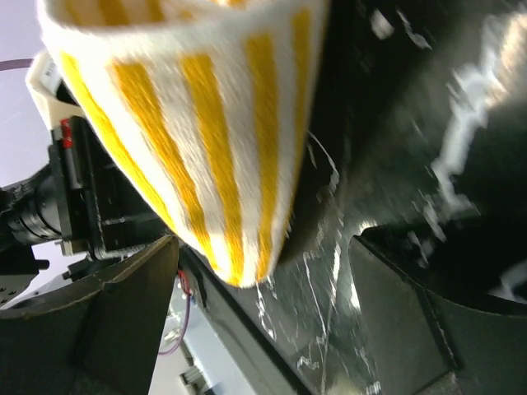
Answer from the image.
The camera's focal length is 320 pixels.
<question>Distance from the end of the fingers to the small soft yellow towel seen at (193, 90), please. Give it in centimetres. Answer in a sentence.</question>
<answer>The gap between the jaw tips and the small soft yellow towel is about 8.3 cm.</answer>
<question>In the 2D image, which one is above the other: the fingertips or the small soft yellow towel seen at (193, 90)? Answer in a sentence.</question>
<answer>The small soft yellow towel seen at (193, 90) appears above the fingertips in the 2D image.</answer>
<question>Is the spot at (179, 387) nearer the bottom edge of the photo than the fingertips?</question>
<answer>Yes.</answer>
